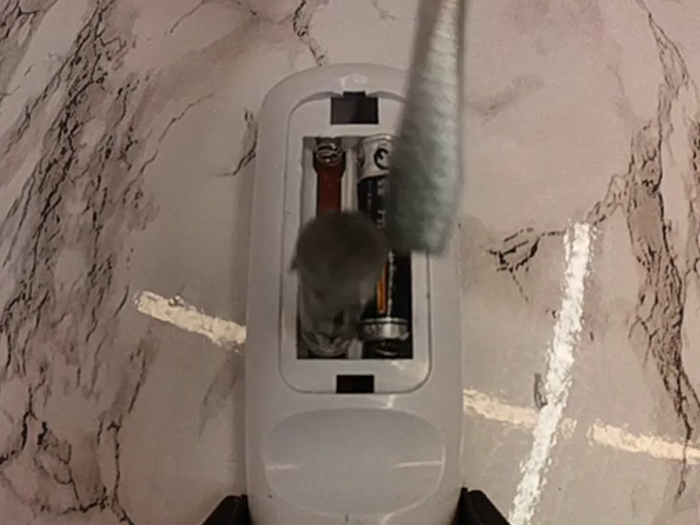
Query: Which of the flat battery located at column 384, row 304 and the surface at column 569, row 263 is at the greater distance from the camera?
Result: the surface at column 569, row 263
Query: What depth does the camera see the surface at column 588, row 217 at (cm)? Roughly is fine.
Result: 11cm
Query: Give me the depth of the surface at column 595, row 449. Use cm. Roughly is fine.
Result: 10cm
Query: Range to the surface at column 345, row 452 (cm)? Roughly is fine.
Result: 8cm
